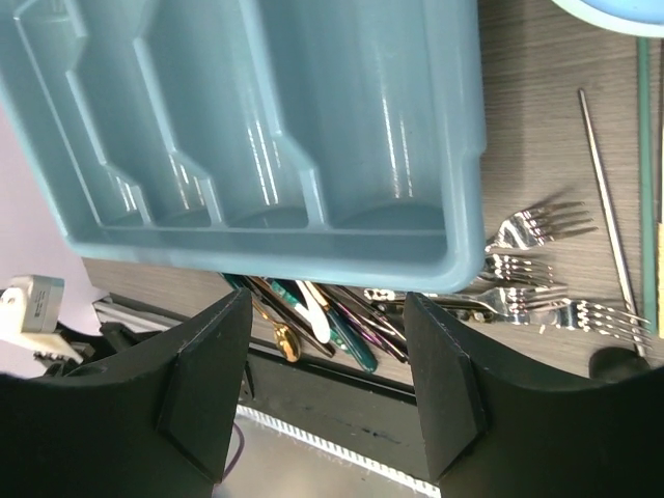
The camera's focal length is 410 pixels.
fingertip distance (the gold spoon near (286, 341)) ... 339 millimetres
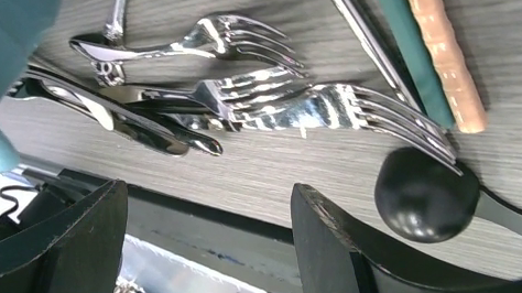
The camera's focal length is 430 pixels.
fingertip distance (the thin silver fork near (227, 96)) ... 51 millimetres
